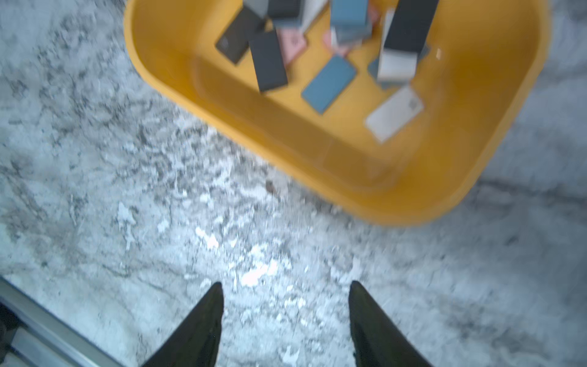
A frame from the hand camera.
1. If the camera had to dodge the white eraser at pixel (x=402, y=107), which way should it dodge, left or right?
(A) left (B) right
A
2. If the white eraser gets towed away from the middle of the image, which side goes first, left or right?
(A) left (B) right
B
